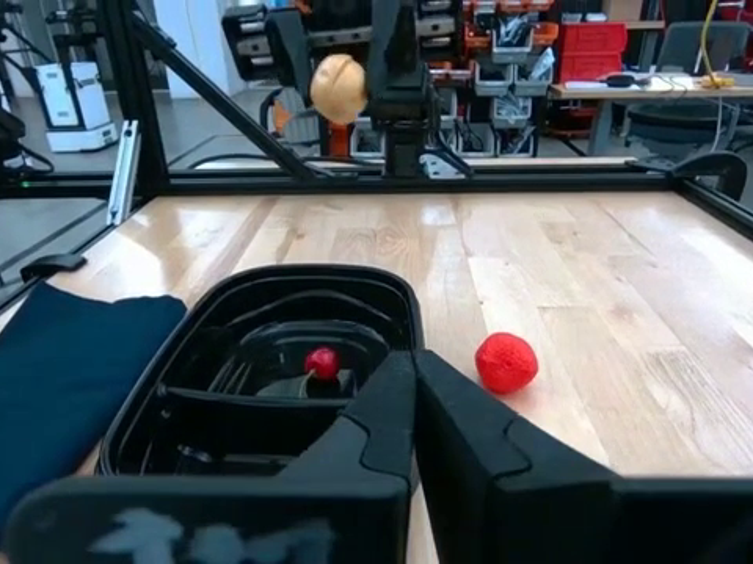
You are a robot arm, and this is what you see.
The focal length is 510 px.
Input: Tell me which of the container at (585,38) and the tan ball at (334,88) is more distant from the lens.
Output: the container
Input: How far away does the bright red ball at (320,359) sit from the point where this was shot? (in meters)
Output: 0.339 metres
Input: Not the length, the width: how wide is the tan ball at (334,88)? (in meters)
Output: 0.036 metres
